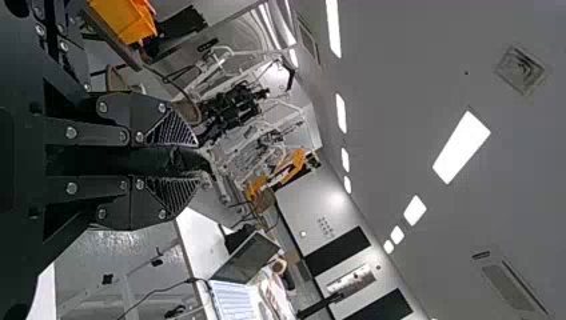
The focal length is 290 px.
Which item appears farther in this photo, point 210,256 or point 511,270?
point 511,270

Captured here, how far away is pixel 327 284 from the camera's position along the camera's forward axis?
8470 mm

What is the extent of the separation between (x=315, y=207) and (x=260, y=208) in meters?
4.460

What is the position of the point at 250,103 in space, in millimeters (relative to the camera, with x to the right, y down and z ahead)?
(-422, -628, 3285)

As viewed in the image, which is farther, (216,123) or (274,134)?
(274,134)

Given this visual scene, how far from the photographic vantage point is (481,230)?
3.336 metres

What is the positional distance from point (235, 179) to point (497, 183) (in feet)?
14.074

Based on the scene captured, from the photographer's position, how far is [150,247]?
2.143 meters

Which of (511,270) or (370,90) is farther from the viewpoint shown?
(370,90)

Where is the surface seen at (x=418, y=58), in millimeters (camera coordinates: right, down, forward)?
(1262, -973, 2779)

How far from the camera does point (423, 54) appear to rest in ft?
8.730

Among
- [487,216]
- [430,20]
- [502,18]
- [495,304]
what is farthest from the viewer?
[495,304]

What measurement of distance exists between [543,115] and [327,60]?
379.0 centimetres

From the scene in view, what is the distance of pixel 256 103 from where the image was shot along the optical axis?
338.1cm

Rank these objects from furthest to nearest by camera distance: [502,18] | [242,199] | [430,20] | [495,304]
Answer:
[242,199] → [495,304] → [430,20] → [502,18]

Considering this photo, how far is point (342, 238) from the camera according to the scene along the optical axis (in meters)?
8.669

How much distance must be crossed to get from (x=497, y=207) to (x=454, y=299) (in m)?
3.640

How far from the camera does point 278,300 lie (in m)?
1.586

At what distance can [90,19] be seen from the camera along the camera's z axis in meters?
1.178

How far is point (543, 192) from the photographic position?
2186 mm

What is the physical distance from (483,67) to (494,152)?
0.800 metres

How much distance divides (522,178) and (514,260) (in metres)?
1.249

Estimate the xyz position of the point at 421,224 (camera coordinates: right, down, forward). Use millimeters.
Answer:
(2362, 1171, 5106)
